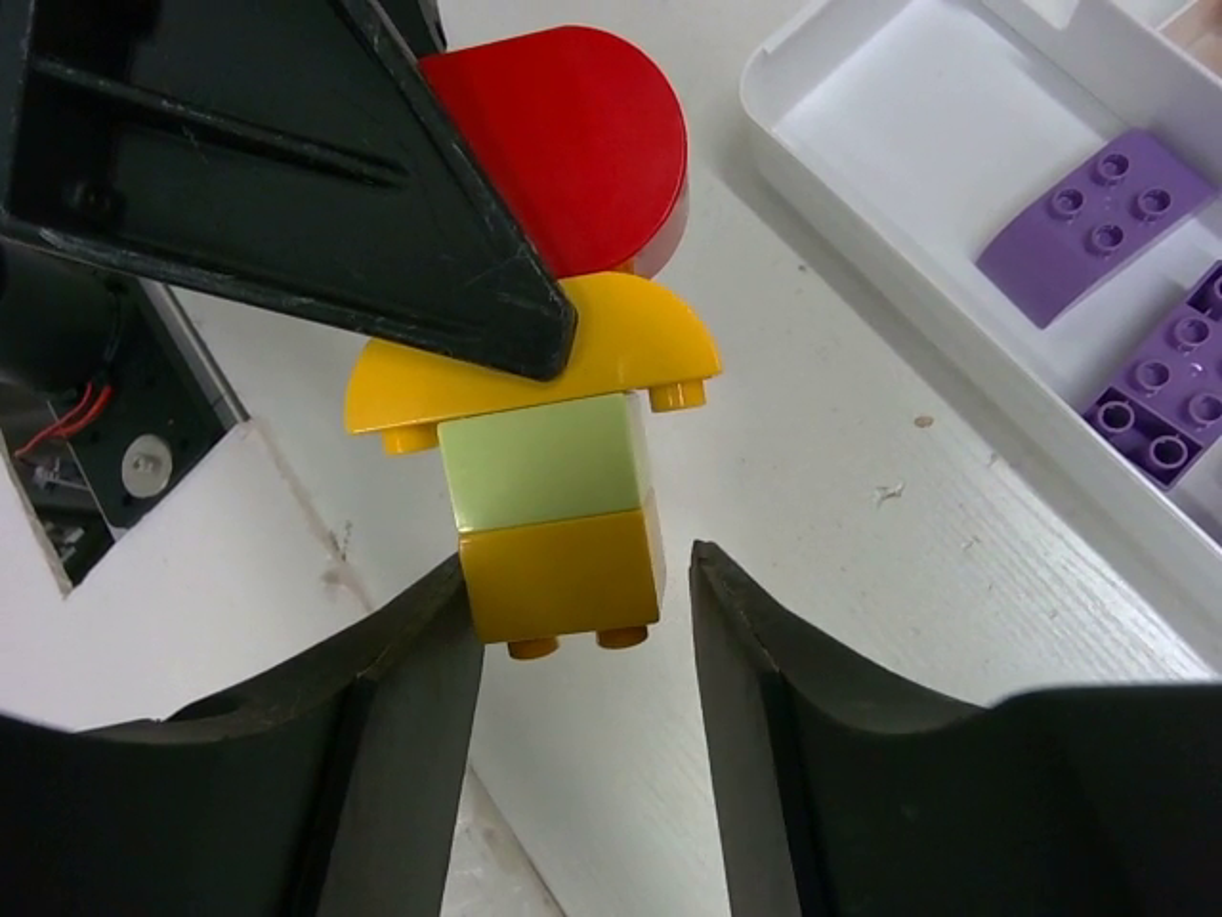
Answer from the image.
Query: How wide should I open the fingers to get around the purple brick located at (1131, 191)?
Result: The purple brick located at (1131, 191) measures 31 mm across.
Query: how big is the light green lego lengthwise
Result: In real life, the light green lego is about 32 mm long.
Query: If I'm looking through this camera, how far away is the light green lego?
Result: The range from the camera to the light green lego is 121 mm.
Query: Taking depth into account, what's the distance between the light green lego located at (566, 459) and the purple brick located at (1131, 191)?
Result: Taking depth into account, the light green lego located at (566, 459) and the purple brick located at (1131, 191) are 210 mm apart.
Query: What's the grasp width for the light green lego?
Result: A grasp on the light green lego requires a jaw opening of about 18 mm.
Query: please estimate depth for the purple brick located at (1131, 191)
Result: From the lens, the purple brick located at (1131, 191) is about 225 mm away.
